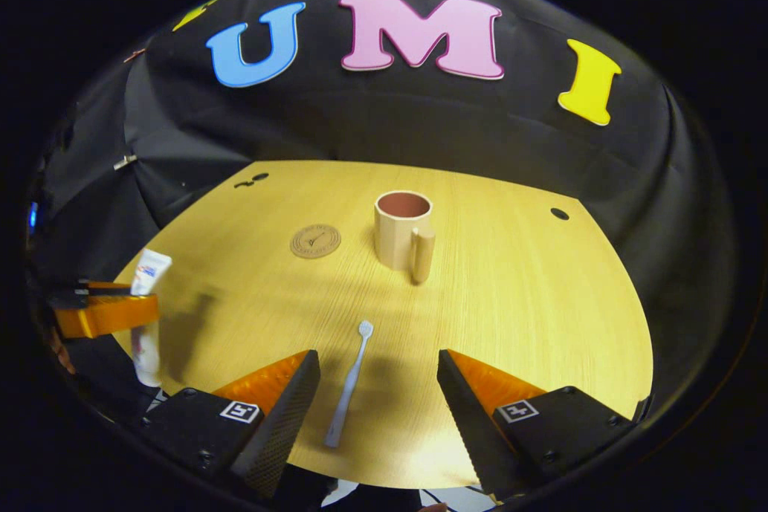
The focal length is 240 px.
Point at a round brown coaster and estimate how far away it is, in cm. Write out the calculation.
Position in the image: (315, 241)
Edge pixels: (290, 249), (339, 233)
Apparent span = sqrt((339 - 290)**2 + (249 - 233)**2) = 52 px
Physical span ~ 9.2 cm
Distance = focal length * physical span / apparent span = 240 * 9.2 / 52 = 42.5 cm
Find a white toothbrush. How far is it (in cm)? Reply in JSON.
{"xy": [349, 382], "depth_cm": 21.8}
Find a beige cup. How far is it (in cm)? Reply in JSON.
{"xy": [403, 229], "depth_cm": 29.4}
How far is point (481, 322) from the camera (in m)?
0.27
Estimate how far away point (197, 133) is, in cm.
57.2
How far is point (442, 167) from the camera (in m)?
0.59
